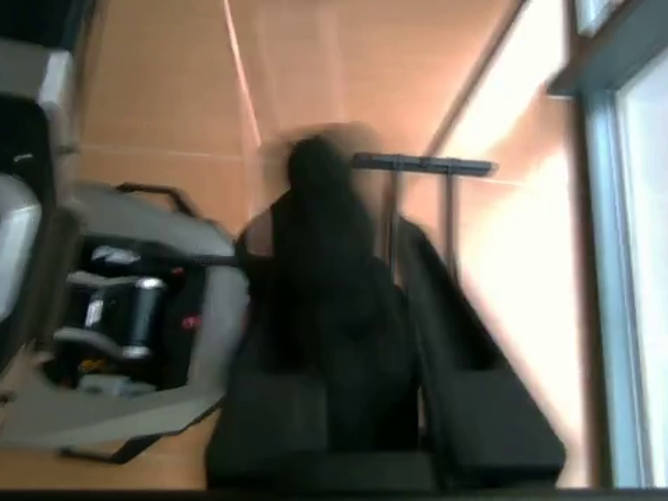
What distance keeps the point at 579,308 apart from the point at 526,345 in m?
0.171

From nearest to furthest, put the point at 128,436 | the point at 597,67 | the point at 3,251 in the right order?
the point at 3,251
the point at 128,436
the point at 597,67

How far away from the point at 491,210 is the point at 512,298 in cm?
24.7

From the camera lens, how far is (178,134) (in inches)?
52.31

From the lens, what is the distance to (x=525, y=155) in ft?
4.228

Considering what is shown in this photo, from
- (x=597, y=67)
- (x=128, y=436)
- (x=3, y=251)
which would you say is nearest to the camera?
(x=3, y=251)

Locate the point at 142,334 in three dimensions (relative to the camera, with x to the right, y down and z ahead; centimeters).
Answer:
(-42.6, 18.8, 97.8)

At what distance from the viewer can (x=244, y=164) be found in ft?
4.331

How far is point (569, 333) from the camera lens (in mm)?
1164

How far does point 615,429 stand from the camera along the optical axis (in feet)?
3.605

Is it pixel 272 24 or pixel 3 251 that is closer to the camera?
pixel 3 251

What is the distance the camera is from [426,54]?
141.7 centimetres

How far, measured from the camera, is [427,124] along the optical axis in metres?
1.352

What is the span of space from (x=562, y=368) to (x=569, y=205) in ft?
1.437

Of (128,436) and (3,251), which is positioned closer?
(3,251)

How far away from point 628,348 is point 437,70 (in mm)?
951

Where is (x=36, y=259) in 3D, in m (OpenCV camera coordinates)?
(-0.257, 0.008, 0.376)

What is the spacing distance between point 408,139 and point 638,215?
646mm

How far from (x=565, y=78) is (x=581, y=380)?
856mm

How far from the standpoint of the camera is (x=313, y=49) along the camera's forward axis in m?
1.415

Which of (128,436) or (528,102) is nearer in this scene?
(128,436)

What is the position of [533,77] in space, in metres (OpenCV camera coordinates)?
(0.598, -0.519, 1.348)

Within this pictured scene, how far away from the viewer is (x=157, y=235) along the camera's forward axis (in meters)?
1.007
